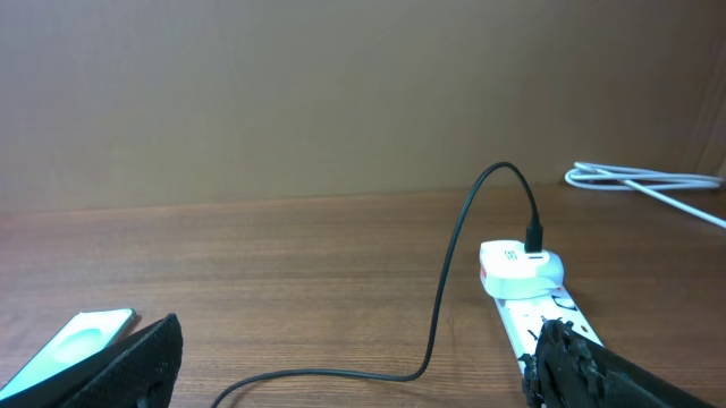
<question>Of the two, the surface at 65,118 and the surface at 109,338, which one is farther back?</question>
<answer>the surface at 65,118</answer>
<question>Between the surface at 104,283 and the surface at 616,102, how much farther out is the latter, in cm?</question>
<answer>11.7 cm</answer>
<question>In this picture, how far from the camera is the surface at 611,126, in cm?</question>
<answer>57.5 cm</answer>
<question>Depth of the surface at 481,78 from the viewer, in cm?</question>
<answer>55.1 cm</answer>
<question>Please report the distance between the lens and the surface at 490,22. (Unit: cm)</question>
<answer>51.7 cm</answer>
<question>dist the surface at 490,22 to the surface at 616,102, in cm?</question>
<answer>23.6 cm</answer>
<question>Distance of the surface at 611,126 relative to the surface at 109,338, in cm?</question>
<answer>72.1 cm</answer>
